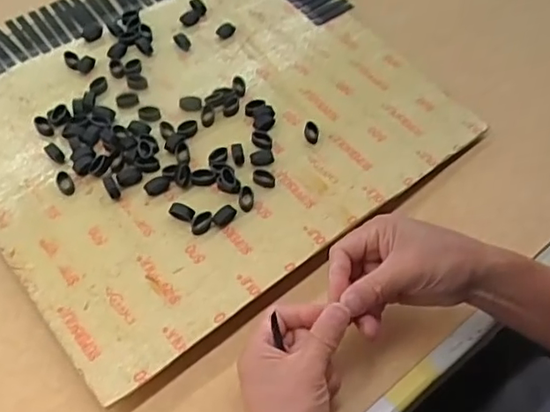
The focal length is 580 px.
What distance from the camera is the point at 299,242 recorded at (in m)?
0.499

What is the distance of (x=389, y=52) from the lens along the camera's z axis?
0.648 metres

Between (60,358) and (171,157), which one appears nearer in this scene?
(60,358)

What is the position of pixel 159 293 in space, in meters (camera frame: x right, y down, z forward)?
(-0.093, 0.071, 0.469)

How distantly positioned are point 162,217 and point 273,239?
0.326ft

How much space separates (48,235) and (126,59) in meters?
0.212

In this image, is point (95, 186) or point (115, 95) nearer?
point (95, 186)

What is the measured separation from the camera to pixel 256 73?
617mm

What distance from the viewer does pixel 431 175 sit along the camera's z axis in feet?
1.838

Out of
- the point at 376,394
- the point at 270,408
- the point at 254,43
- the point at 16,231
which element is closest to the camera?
the point at 270,408

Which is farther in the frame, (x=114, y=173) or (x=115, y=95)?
(x=115, y=95)

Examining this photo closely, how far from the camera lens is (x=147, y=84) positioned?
1.940ft

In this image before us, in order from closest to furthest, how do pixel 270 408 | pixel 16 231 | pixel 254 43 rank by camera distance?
pixel 270 408
pixel 16 231
pixel 254 43

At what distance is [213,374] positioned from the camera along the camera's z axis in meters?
0.455

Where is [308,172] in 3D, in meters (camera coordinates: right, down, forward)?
(0.031, -0.031, 0.545)

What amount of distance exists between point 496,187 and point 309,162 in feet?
0.594

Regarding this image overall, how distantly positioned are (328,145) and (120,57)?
0.241 metres

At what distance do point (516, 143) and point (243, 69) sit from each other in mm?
290

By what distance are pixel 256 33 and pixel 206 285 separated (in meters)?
0.323

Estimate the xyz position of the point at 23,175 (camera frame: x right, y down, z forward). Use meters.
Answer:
(-0.229, -0.028, 0.530)

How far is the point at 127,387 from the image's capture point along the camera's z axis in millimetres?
425

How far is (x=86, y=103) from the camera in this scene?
57.2 centimetres

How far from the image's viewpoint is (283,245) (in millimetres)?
498
